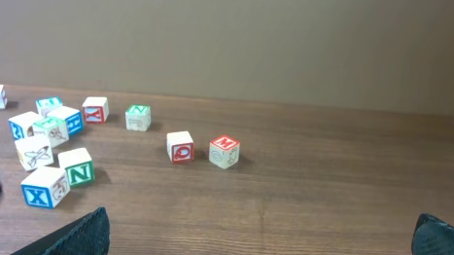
Is the pale cube at (45, 185) less than 10 centimeters away from the gripper tips or not? Yes or no? No.
